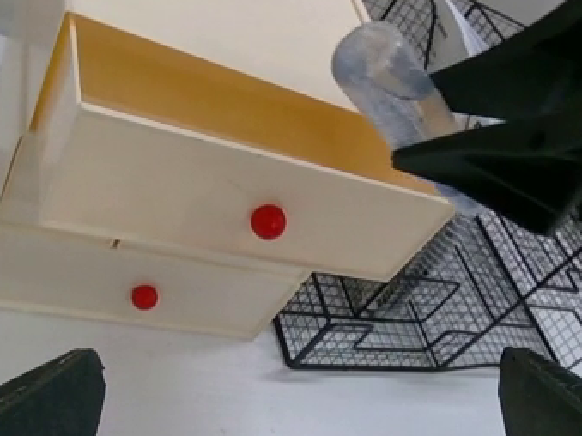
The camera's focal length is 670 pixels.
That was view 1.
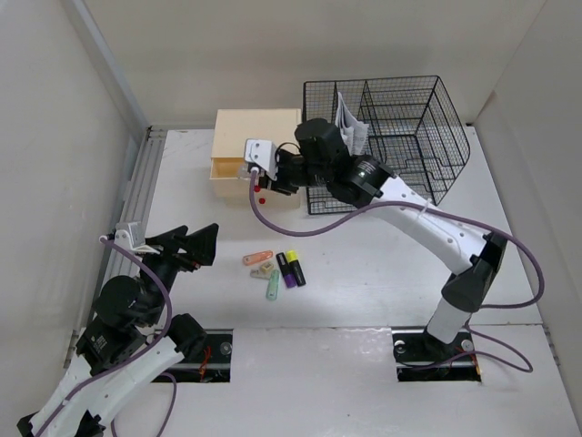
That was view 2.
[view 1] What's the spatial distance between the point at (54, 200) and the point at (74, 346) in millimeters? Approximately 195mm
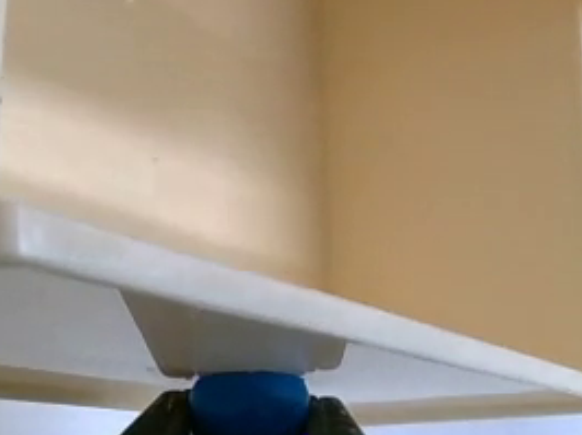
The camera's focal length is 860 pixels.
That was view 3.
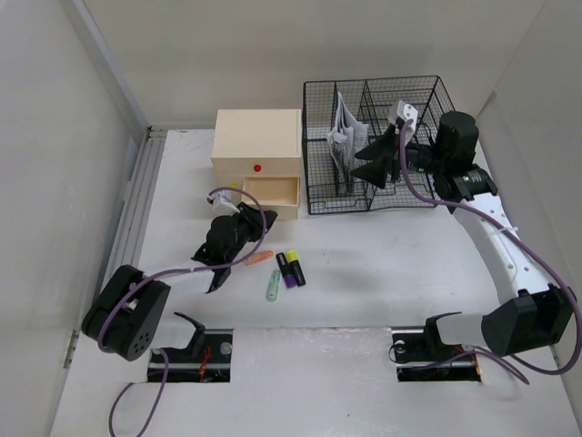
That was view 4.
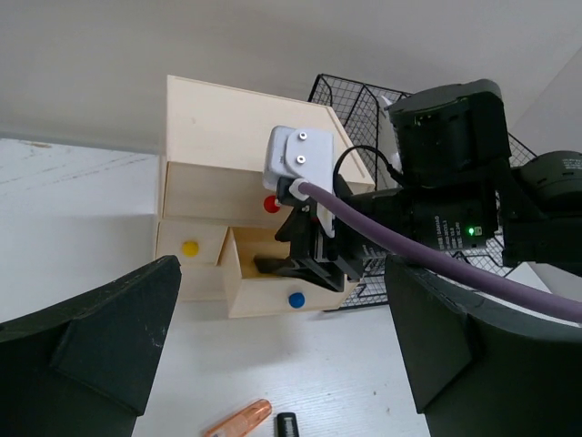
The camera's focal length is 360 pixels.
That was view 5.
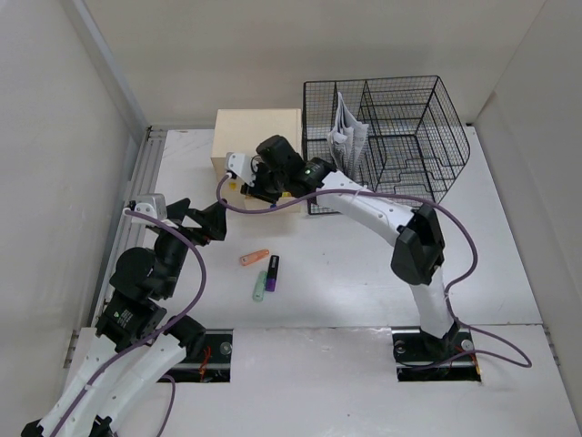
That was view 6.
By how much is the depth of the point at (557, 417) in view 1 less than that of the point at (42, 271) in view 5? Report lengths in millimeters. 347mm
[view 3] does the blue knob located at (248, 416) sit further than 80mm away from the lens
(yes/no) Yes
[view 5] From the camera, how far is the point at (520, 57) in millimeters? Approximately 755mm
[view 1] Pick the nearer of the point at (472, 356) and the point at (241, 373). The point at (241, 373)
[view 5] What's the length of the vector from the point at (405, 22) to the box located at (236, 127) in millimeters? Approximately 444mm
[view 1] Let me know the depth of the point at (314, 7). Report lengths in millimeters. Approximately 485mm
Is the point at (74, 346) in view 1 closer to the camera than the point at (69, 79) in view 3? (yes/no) No
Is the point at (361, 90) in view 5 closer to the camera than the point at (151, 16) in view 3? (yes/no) No
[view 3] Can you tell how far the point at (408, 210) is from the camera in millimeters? Approximately 203mm
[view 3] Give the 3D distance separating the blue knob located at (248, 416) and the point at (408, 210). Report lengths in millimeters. Approximately 87mm
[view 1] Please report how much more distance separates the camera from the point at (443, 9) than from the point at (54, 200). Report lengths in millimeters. Approximately 295mm
